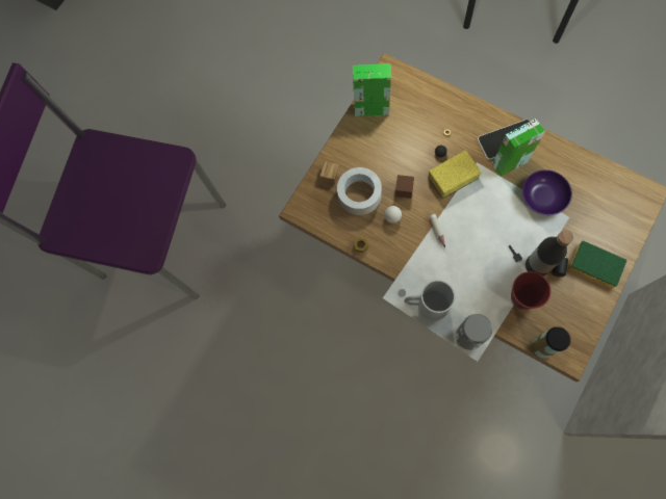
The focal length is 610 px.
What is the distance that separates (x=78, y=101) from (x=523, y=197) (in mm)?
1989

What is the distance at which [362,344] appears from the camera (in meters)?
2.249

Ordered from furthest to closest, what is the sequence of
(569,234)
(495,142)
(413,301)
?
(495,142) → (413,301) → (569,234)

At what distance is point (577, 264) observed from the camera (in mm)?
1448

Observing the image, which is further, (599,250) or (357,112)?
(357,112)

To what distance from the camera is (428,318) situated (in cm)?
144.8

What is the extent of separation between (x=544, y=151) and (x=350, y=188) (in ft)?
1.681

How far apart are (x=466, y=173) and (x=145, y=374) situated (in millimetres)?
1436

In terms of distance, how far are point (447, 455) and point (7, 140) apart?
5.605 feet

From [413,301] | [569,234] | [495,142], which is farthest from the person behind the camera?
[495,142]

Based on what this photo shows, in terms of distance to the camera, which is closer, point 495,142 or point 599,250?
point 599,250

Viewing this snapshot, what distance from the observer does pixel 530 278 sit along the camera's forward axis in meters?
1.420

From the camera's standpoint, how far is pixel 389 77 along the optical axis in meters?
1.450

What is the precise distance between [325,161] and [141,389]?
122.6cm

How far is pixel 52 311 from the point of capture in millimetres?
2364

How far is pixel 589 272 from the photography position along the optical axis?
1440 millimetres

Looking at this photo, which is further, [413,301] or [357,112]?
[357,112]

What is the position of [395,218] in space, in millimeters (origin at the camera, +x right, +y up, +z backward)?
(157, 76, -1502)

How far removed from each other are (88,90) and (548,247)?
2.121 metres

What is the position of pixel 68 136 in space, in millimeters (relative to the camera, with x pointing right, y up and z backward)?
(-1111, 474, -2577)

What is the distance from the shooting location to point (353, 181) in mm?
1565

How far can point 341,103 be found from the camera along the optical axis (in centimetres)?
253.8

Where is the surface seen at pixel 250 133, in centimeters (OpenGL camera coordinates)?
(-34.1, 48.0, -252.6)
